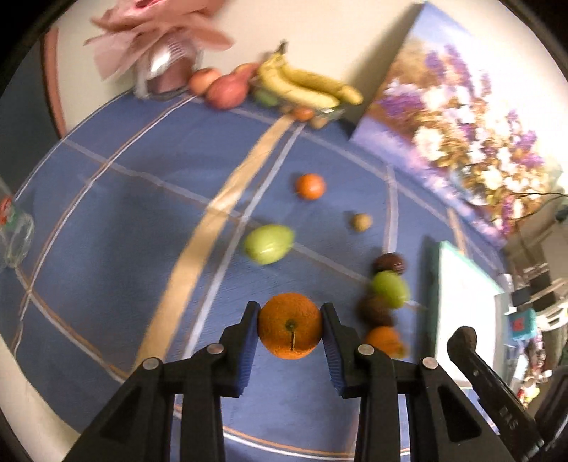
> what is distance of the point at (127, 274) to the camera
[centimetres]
17.7 centimetres
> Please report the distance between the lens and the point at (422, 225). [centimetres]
34.4 centimetres
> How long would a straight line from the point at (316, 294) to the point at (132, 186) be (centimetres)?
26.3 centimetres
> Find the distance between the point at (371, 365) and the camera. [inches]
2.5 inches
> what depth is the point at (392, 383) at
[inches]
2.2 inches
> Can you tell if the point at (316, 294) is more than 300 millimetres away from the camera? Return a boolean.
false
